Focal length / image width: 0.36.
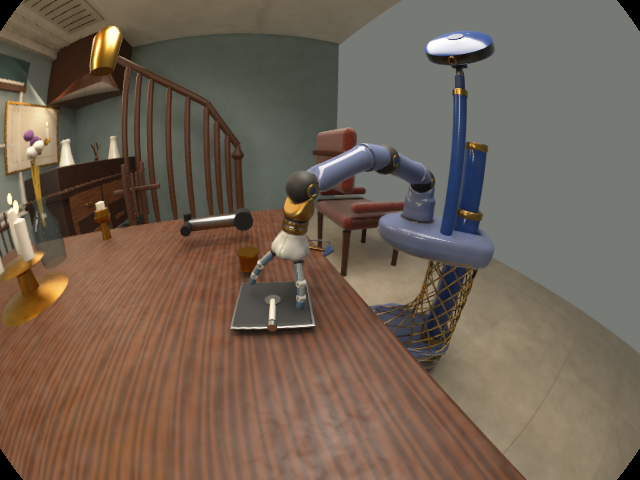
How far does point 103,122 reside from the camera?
8.253ft

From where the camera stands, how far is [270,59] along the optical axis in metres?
3.29

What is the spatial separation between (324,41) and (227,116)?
8.214ft

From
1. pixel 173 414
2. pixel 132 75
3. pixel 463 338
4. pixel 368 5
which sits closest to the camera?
pixel 173 414

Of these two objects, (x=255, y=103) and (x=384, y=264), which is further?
(x=255, y=103)

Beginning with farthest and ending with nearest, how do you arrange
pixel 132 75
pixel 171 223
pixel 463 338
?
1. pixel 132 75
2. pixel 463 338
3. pixel 171 223

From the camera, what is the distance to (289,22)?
2.67m

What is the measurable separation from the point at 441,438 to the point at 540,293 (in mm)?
2798

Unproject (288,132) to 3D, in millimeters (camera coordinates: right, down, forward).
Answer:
(-592, -2020, 3980)

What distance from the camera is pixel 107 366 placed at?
286 mm

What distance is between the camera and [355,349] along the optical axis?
1.417 ft

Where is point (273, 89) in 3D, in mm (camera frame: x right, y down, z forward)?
(-857, -2773, 3559)

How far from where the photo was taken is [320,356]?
0.41m

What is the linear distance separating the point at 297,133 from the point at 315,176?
404.1 cm

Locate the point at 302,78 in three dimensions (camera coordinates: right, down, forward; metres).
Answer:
(-0.334, -3.084, 3.641)

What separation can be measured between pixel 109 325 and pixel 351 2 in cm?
415.5

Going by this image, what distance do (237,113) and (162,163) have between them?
64.66 inches

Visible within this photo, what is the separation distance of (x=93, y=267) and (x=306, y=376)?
98.0 cm

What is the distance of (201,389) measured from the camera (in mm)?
311

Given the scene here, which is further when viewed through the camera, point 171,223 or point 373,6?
point 373,6

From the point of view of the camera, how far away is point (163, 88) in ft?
9.20

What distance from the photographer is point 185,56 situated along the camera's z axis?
106.41 inches

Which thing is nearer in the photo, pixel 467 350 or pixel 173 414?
pixel 173 414
